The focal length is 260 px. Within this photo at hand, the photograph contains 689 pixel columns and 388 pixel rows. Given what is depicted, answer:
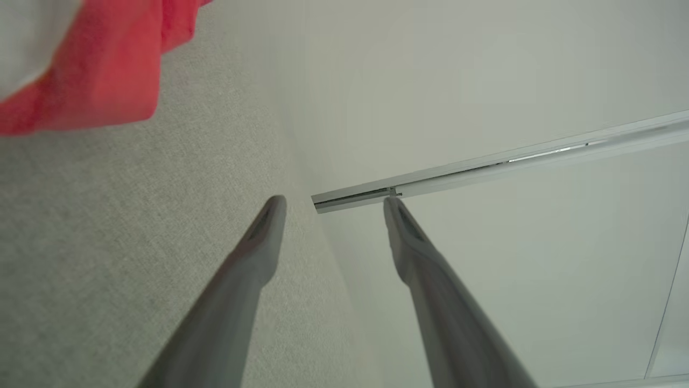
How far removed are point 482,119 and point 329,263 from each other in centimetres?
51.4

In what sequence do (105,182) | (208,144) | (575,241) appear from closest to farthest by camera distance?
(105,182) < (208,144) < (575,241)

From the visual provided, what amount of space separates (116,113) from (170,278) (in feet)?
0.359

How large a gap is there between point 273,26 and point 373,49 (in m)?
0.233

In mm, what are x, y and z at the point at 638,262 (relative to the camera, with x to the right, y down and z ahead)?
(896, 227, 756)

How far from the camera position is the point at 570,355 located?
950mm

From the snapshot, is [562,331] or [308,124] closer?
[308,124]

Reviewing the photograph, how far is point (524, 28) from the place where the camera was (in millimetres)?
551

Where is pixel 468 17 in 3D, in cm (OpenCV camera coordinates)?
(26.8, -36.4, 55.4)

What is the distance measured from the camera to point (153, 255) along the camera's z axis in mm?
155

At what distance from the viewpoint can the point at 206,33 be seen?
259 mm

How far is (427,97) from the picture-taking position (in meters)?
0.636

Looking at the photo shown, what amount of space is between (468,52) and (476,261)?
0.604 m

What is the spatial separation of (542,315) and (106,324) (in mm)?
1164

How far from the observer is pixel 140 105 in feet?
0.350

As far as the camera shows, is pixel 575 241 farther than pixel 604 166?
Yes

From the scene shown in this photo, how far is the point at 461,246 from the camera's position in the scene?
0.816 metres

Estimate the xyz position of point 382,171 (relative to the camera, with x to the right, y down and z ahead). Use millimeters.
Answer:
(110, -45, 736)

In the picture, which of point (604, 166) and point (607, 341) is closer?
point (604, 166)

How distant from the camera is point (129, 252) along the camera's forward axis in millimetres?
143

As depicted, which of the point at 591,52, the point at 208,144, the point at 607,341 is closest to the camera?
the point at 208,144

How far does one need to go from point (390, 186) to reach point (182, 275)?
0.632 meters

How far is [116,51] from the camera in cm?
8.0
